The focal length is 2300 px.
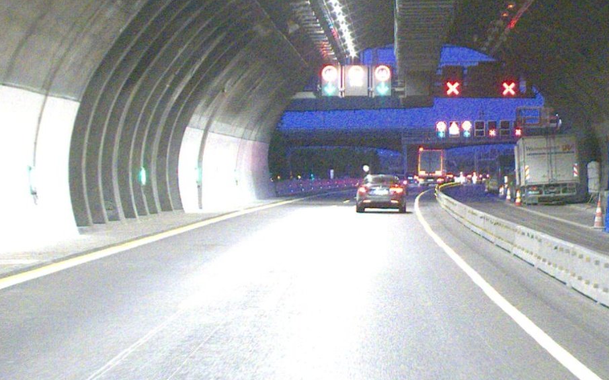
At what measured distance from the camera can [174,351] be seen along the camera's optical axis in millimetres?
19088

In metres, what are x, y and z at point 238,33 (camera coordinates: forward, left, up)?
(70.65, 1.99, 4.77)

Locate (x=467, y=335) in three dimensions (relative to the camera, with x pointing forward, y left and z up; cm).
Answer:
(2130, -151, -134)

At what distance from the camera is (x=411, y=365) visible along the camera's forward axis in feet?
58.3

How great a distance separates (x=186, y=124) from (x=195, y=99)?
87 cm

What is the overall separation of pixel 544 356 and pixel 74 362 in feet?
12.6

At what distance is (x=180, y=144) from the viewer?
75.3m

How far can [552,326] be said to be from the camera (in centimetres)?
2251

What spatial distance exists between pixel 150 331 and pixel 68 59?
23.9 meters

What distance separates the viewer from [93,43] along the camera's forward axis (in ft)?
153

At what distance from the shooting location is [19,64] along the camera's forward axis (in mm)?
40174

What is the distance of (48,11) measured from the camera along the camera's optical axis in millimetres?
40019

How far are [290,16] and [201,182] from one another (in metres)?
8.58

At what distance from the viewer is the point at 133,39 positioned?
51.3 m

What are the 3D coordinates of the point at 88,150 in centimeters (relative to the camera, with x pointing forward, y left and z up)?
(5150, 482, 89)

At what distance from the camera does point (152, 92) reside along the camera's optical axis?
6092 centimetres

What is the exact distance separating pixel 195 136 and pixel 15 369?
62.1m
